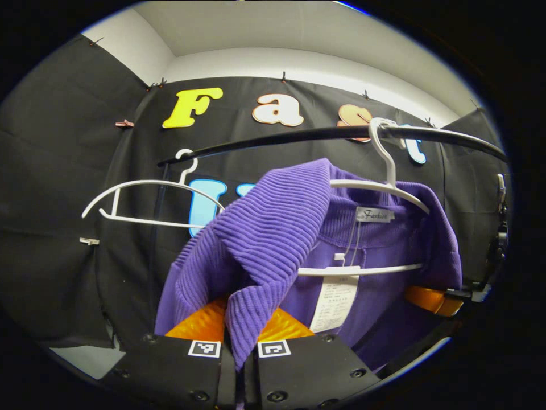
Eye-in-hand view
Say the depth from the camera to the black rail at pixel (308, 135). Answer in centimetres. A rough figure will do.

22 cm

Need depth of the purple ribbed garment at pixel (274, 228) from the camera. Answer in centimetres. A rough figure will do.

10 cm

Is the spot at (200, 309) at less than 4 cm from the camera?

no

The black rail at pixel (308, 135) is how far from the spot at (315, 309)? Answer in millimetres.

233 mm

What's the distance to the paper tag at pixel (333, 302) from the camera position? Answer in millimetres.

162 mm

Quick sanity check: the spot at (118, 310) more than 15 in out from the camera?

yes

